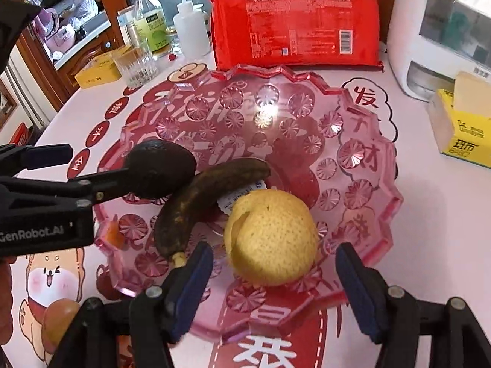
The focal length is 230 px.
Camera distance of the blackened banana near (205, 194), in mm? About 205 millimetres from the camera.
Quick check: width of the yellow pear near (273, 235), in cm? 6.1 centimetres, roughly.
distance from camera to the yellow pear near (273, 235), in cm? About 12.8 centimetres from the camera.
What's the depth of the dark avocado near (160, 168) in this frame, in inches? Approximately 7.0 inches.
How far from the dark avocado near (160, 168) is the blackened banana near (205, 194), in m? The distance is about 0.049 metres.
